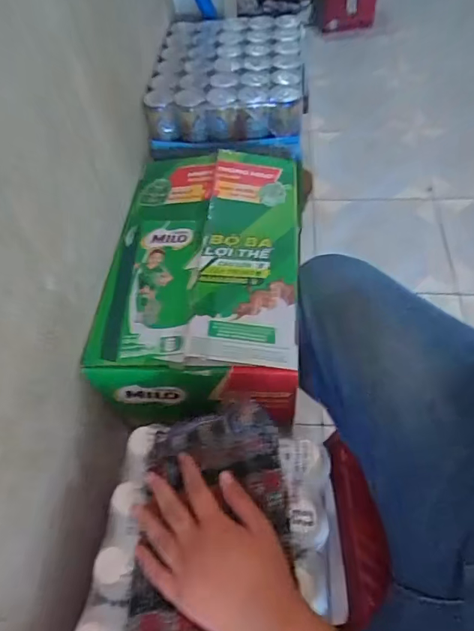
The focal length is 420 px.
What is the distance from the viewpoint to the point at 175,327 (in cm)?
48.8

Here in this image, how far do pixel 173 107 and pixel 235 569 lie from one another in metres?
0.642

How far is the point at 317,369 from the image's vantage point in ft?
1.883

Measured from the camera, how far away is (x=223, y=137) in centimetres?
71.7

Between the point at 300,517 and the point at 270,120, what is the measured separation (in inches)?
22.74

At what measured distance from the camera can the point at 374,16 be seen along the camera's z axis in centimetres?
215.6

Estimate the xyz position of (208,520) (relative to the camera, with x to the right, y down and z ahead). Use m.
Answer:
(-0.024, 0.178, 0.361)

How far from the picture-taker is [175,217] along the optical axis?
617 mm

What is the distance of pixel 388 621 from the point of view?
422 mm

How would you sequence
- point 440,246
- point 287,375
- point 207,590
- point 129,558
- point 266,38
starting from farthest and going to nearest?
point 440,246 → point 266,38 → point 287,375 → point 129,558 → point 207,590

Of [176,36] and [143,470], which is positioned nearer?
[143,470]

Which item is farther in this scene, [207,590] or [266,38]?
[266,38]

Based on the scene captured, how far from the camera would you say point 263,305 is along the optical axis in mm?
504

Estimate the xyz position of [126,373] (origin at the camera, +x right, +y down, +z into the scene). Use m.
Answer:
(-0.128, 0.067, 0.482)

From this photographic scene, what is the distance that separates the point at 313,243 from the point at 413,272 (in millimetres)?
362

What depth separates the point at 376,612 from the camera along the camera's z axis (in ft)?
1.405

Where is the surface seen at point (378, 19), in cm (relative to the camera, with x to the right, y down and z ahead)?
(71.0, -149.1, 208.9)

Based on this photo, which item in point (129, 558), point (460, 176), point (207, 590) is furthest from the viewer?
point (460, 176)

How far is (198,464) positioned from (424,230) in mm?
1307

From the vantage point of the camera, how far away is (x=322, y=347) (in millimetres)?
578

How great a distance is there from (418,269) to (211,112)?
101.4cm

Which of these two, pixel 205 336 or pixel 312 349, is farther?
pixel 312 349

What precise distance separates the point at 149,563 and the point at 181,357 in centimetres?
19.9
